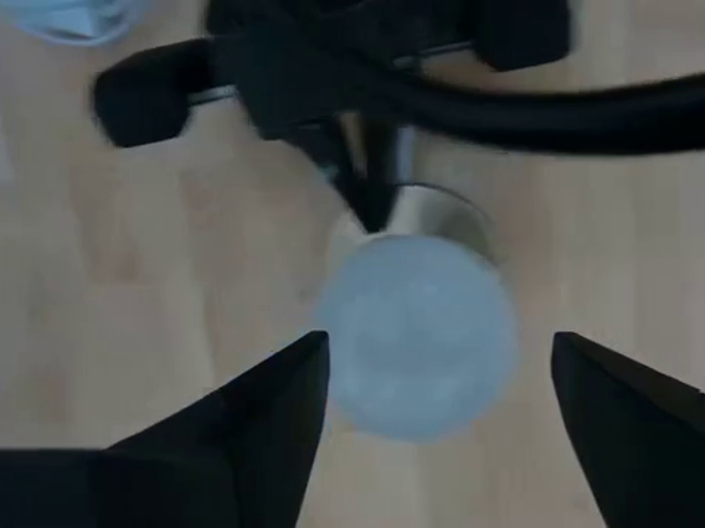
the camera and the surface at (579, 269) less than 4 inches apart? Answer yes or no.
No.

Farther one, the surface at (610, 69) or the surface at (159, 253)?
The surface at (159, 253).

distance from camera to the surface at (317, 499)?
12.7 inches.

